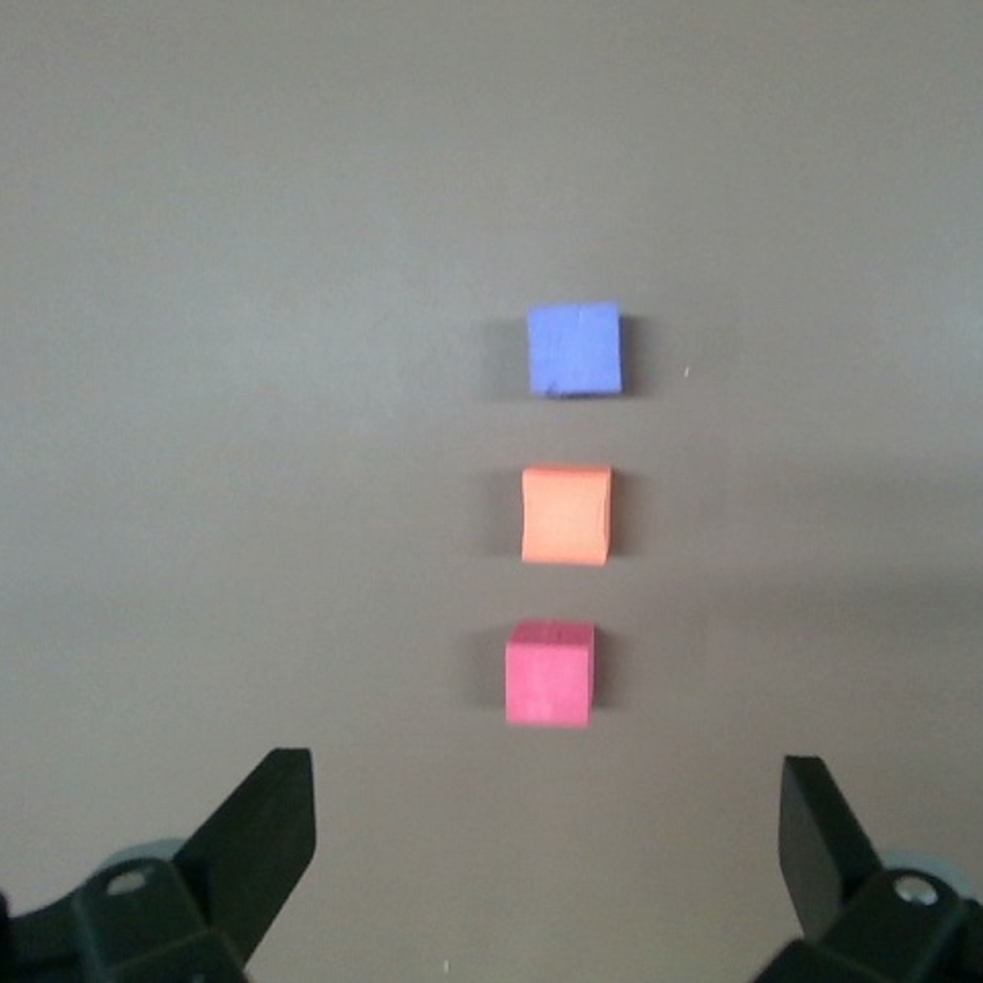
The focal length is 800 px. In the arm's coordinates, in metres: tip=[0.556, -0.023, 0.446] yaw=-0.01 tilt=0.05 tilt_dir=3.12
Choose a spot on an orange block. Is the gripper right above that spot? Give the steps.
Orange block: at (566, 496)
Going straight down, the gripper lands at: (617, 529)
Offset right in the picture ≈ -0.033 m
Offset up in the picture ≈ 0.031 m
Picture right, in the arm's axes = (cos(yaw), sin(yaw)) = (cos(-0.01), sin(-0.01)) = (1.000, -0.010)
Picture up, in the arm's axes = (-sin(yaw), cos(yaw)) = (0.010, 1.000)
Move = offset right * picture right + offset up * picture up = -0.033 * (1.000, -0.010) + 0.031 * (0.010, 1.000) = (-0.033, 0.031) m
New position = tip + move = (0.556, -0.023) + (-0.033, 0.031) = (0.523, 0.008) m
Distance to move = sqrt((-0.033)^2 + 0.031^2) = 0.045 m
Lined up (within 0.02 m)? 0.045 >= 0.02, so no
